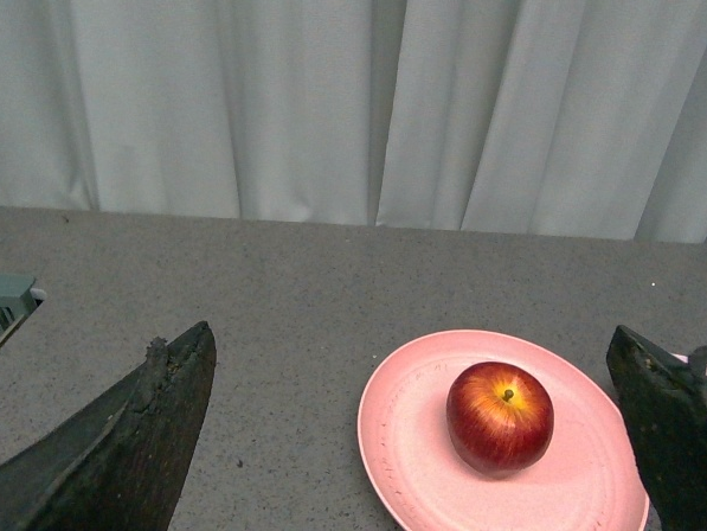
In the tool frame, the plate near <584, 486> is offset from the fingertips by 16.3 centimetres right, 27.5 centimetres down and 14.8 centimetres forward.
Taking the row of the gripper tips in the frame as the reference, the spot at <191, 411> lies below it.
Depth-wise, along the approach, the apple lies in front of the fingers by 15.7 centimetres.
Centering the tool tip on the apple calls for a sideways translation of 8.8 centimetres right.
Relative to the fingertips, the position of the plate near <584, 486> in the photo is lower.
